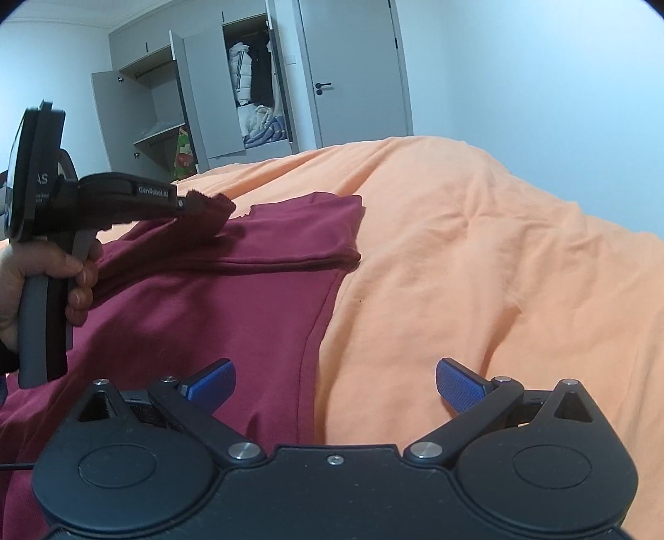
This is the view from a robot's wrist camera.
what is distance of the grey wardrobe at x=199, y=108 to the camera
In metres, please. Tell me briefly.
Answer:
About 2.43 metres.
how far is it the spot at pixel x=413, y=101 to the orange bedspread at x=477, y=266
In metres, please. Tell me briefly.
Answer:
Looks like 2.91 metres.
which of the shut grey door at x=357, y=71 and the orange bedspread at x=477, y=266 does the camera see from farther away
Answer in a sentence.
Answer:
The shut grey door is the more distant one.
If I'm looking through this camera, how far away is the spot at pixel x=376, y=347? In metres, please. Tell me briefly.
Answer:
About 0.20 metres from the camera.
